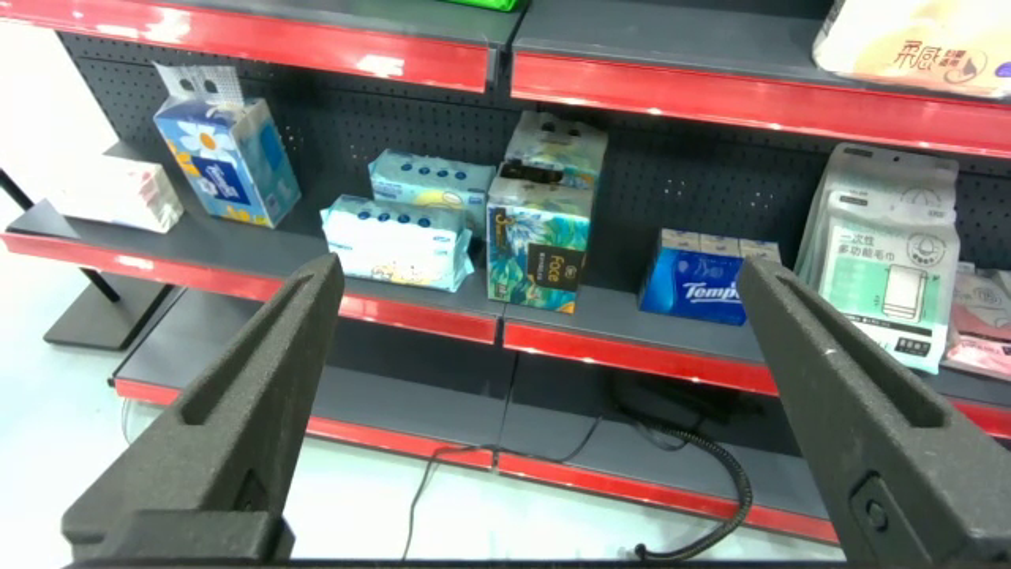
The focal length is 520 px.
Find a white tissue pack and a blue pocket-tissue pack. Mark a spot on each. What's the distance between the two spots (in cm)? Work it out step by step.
White tissue pack: pixel (398, 242), depth ≈ 72.4 cm
Blue pocket-tissue pack: pixel (215, 125), depth ≈ 71.7 cm
Offset across the image ≈ 30.2 cm
Depth offset = 72.4 − 71.7 = 0.7 cm
Straight-line distance = √(offset across the image² + depth offset²) = √(30.2² + 0.7²) = 30.2 cm
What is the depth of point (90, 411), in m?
1.103
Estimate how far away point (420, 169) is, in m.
0.821
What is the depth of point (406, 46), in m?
0.476
